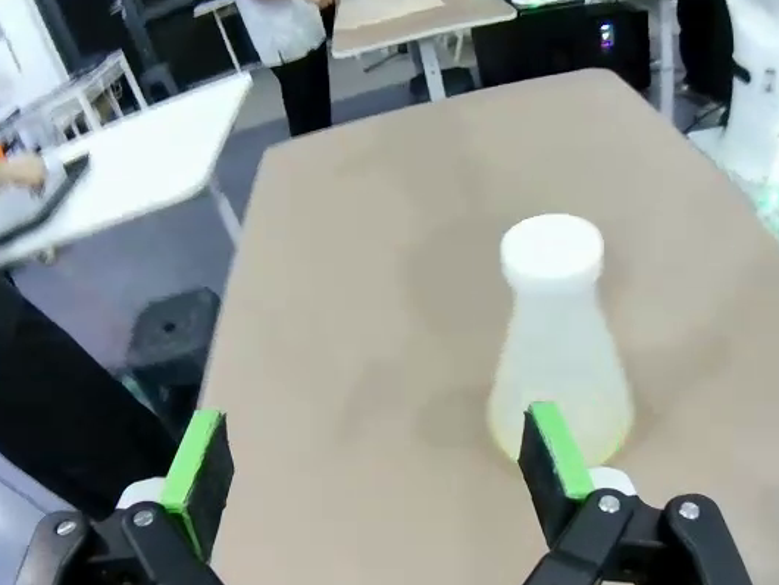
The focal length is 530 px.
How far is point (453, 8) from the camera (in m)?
1.66
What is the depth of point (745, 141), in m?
0.65
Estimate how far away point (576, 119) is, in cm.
67.6
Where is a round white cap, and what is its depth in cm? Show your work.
Pixel: (551, 252)
Edges: (501, 252), (603, 252)
Size in pixels = 603 - 501 = 102 px
Physical size ≈ 5.2 cm
Distance = focal length * physical size / size in pixels = 530 * 5.2 / 102 = 27.0 cm
